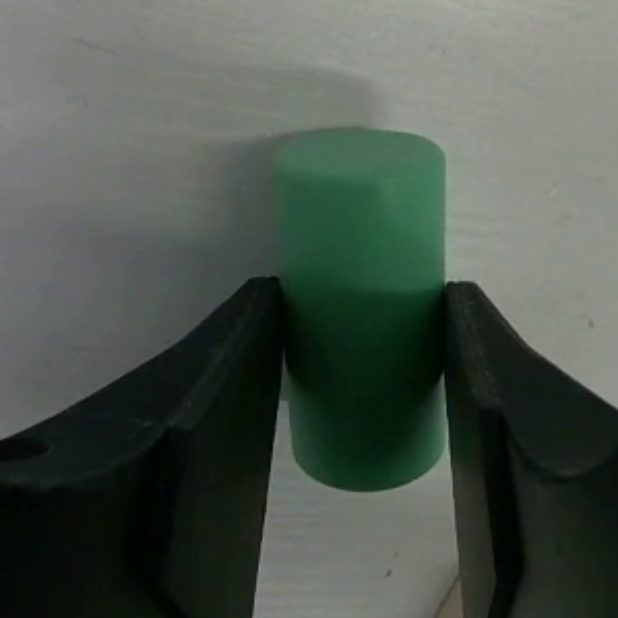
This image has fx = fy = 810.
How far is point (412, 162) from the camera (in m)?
0.131
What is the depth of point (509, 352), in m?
0.105
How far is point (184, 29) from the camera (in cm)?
13.6
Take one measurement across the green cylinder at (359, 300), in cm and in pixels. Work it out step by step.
Physical span ≈ 6.5 cm
Edge pixels: (359, 129), (359, 490)
Span in the image = 490 - 129 = 361 px
